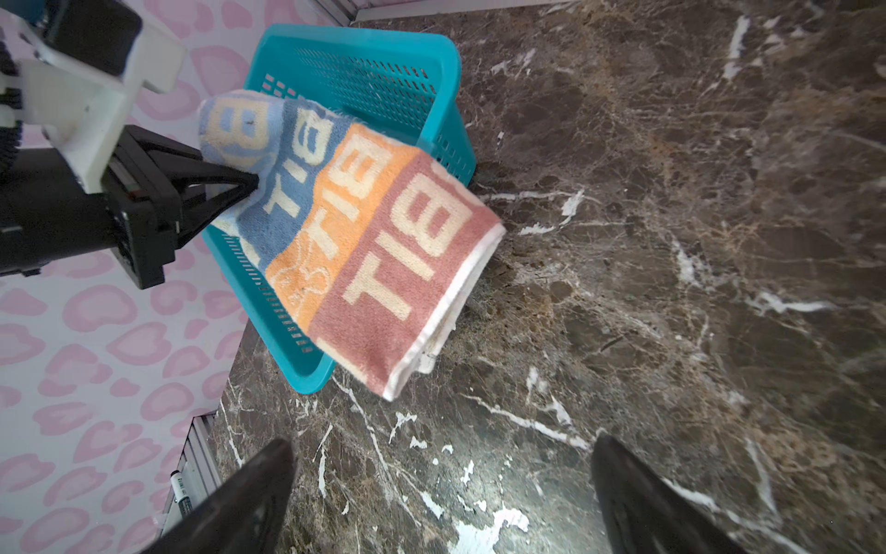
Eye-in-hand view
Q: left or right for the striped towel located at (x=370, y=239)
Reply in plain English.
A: From what I can see, left.
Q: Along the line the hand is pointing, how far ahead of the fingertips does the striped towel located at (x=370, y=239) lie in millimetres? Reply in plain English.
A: Something like 142 millimeters.
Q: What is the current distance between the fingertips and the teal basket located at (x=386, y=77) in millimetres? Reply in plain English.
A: Roughly 295 millimeters.
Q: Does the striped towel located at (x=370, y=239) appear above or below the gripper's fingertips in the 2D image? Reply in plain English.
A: The striped towel located at (x=370, y=239) appears above the gripper's fingertips in the 2D image.
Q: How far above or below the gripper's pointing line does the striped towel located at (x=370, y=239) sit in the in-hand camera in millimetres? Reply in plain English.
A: About 13 millimeters up.
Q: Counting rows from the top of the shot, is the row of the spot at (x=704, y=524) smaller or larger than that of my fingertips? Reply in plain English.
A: The row number is larger for the spot at (x=704, y=524).
